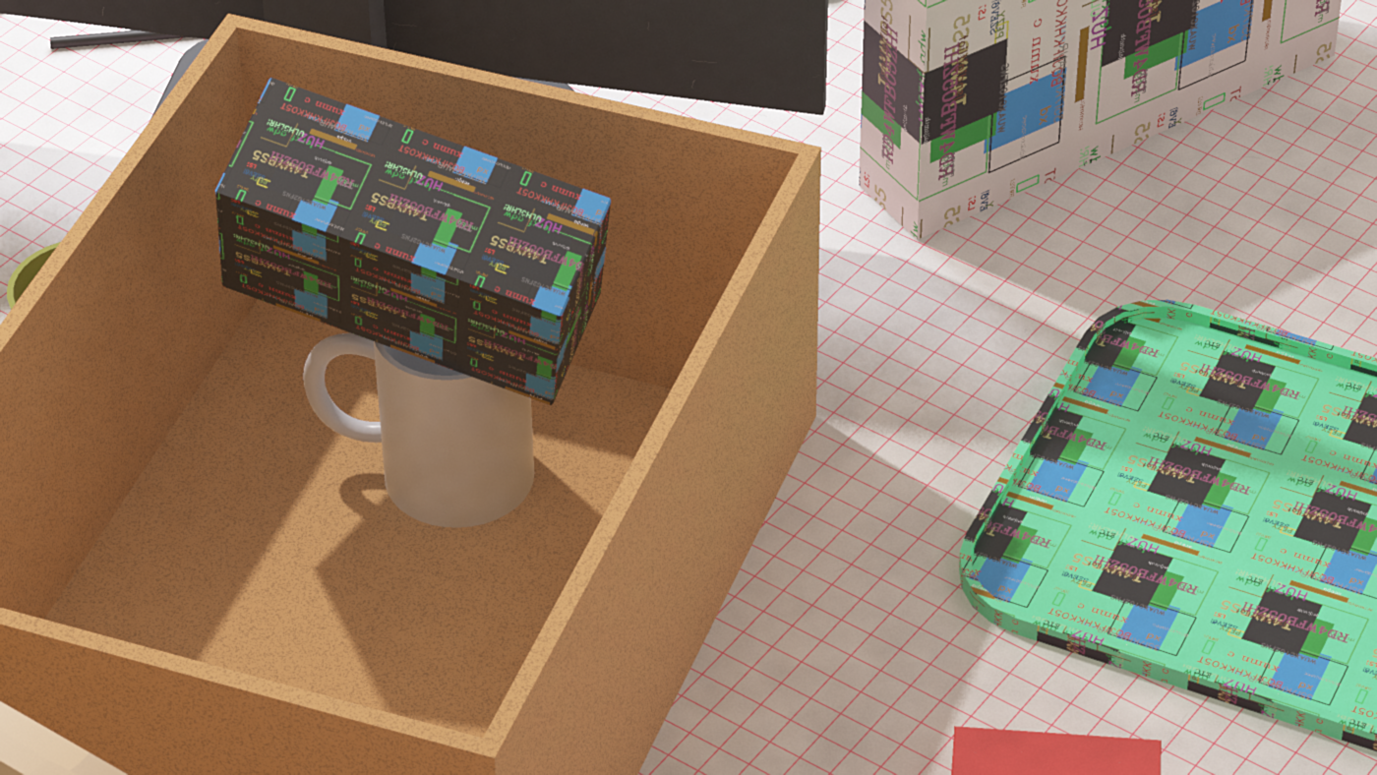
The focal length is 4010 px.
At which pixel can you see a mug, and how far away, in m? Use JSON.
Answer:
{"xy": [435, 434], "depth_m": 1.859}

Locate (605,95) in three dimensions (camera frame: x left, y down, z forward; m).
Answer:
(0.044, -0.156, 2.144)

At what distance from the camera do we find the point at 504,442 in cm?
187.5

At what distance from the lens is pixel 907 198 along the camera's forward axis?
204.6 cm

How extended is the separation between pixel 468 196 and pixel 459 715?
0.774 ft

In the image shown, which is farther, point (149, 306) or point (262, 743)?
point (149, 306)

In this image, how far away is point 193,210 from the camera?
1.91m

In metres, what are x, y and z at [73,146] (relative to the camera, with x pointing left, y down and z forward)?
(0.325, -0.127, 2.116)

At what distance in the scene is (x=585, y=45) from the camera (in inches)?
79.15

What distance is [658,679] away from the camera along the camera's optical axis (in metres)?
1.78

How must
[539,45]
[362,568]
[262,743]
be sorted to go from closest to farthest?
[262,743], [362,568], [539,45]

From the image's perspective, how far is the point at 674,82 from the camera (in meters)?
2.01

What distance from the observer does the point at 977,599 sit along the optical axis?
6.091ft

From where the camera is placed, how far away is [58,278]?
70.26 inches

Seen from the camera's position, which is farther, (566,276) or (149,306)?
(149,306)

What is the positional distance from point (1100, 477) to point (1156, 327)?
114mm

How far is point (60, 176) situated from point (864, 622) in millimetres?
524

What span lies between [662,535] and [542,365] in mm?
114
